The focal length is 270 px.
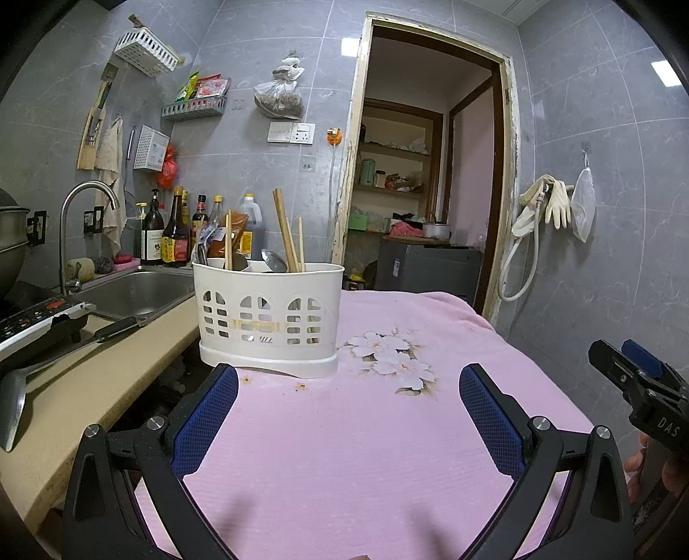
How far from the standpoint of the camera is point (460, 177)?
173.1 centimetres

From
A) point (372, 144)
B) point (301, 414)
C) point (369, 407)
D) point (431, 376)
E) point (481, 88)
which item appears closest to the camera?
point (301, 414)

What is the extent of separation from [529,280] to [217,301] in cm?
110.8

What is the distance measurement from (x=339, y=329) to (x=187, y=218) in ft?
2.359

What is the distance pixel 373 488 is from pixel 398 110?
2.489m

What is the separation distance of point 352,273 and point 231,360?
6.633 ft

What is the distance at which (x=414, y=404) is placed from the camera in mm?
264

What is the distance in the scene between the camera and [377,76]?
5.613ft

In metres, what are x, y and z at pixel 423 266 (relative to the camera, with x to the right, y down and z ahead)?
(0.411, -0.126, 1.353)

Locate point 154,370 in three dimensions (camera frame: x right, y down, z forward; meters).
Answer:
(-0.229, 0.095, 0.244)

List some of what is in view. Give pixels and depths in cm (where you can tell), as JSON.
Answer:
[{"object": "white slotted utensil caddy", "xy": [269, 317], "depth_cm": 27.7}, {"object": "metal spoon", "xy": [274, 261], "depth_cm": 28.3}, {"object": "pink flowered tablecloth", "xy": [353, 452], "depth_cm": 19.0}, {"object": "steel sink", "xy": [134, 293], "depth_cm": 61.8}, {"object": "beige counter", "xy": [86, 388]}]

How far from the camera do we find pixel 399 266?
140.1cm

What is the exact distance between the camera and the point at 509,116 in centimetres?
85.1

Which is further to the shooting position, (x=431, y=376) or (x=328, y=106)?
(x=328, y=106)

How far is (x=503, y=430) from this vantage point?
0.067 m

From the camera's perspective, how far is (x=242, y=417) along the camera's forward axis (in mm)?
212

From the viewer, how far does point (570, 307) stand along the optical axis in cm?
69.5

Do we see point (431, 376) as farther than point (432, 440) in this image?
Yes
